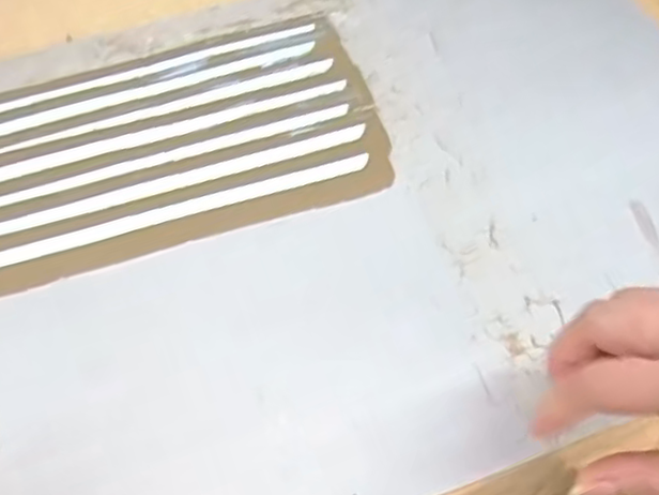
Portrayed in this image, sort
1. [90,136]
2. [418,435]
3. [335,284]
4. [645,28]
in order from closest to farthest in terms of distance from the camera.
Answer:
[418,435]
[335,284]
[90,136]
[645,28]

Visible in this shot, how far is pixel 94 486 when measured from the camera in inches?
13.55

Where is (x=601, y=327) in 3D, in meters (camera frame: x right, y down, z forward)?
(0.107, 0.031, 0.293)

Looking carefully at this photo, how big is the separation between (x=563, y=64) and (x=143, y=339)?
331 millimetres

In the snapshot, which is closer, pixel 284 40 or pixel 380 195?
pixel 380 195

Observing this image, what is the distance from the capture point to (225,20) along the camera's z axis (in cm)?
51.2

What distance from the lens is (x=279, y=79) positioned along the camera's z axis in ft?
1.59

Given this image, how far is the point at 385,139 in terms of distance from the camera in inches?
18.28

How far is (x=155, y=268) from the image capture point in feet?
1.36

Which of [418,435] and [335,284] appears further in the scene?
[335,284]

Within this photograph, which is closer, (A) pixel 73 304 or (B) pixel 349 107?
(A) pixel 73 304

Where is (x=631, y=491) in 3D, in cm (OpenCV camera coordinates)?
(11.6, 9.3, 28.6)

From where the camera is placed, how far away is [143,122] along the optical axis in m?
0.47

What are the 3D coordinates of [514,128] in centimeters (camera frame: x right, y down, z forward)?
(11.8, -7.6, 47.4)

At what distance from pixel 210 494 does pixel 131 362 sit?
8.2cm

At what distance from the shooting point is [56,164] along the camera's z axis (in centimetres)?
44.8

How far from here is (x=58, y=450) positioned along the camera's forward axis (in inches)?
13.98

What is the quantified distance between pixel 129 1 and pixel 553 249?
33.7 cm

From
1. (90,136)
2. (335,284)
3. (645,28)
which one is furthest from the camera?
(645,28)

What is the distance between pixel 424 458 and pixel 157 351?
0.485ft

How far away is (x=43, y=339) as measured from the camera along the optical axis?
1.275ft

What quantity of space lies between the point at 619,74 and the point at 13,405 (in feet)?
1.39

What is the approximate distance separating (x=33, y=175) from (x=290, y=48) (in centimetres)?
18.8
